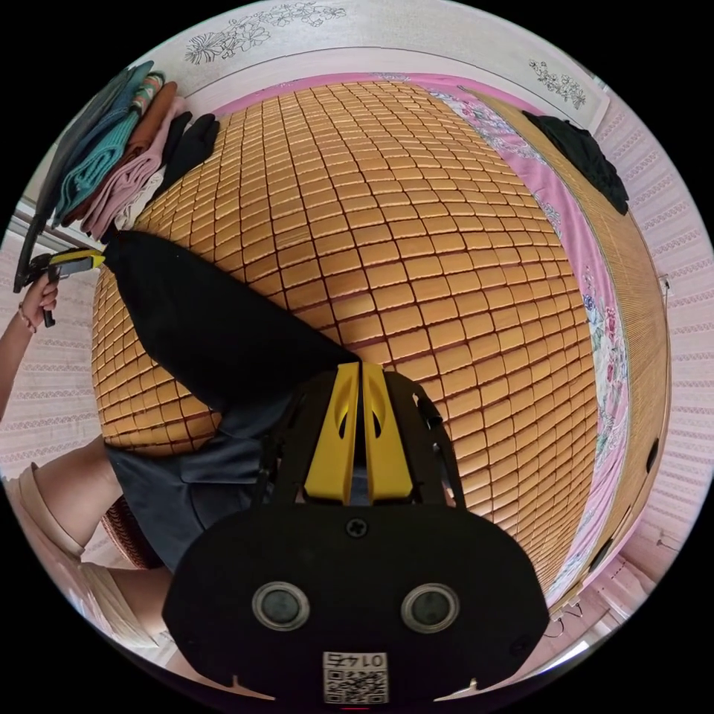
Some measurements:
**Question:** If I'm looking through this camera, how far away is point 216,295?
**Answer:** 0.168 meters

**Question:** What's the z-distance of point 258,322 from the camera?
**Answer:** 0.169 meters

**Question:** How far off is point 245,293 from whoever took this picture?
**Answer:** 0.168 meters

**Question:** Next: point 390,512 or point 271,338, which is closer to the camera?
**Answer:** point 390,512

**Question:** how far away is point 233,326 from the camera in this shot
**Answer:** 0.168 meters

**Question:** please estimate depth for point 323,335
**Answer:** 0.172 meters

